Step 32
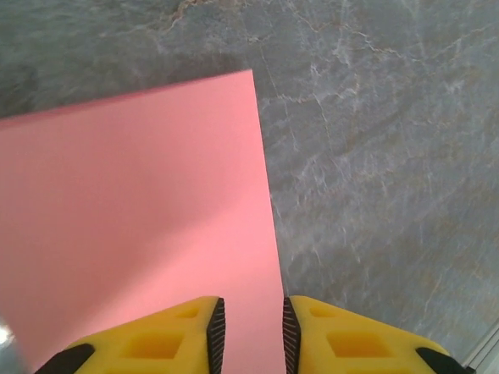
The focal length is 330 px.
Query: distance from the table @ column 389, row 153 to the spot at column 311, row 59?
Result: 0.091m
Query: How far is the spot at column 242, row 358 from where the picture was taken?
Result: 0.158m
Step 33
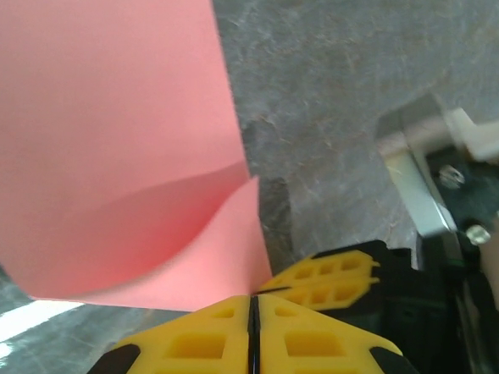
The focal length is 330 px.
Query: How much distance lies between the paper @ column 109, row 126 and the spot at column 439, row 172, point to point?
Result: 0.105m
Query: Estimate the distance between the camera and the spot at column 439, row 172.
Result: 0.097m
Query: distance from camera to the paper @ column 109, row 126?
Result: 0.112m
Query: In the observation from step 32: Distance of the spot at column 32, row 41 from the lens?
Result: 0.085m
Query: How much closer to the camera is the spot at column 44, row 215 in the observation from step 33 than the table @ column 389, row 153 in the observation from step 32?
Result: 0.103m
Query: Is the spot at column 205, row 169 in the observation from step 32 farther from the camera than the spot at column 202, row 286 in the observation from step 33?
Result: no
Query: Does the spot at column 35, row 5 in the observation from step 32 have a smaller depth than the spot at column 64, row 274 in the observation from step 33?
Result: yes
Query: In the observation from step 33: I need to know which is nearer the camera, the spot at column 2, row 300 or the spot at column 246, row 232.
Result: the spot at column 2, row 300
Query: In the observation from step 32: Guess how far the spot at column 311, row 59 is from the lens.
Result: 0.148m
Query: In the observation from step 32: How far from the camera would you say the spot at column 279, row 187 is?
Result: 0.152m
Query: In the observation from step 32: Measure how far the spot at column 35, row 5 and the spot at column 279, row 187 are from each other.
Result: 0.107m
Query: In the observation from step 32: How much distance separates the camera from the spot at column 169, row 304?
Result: 0.123m
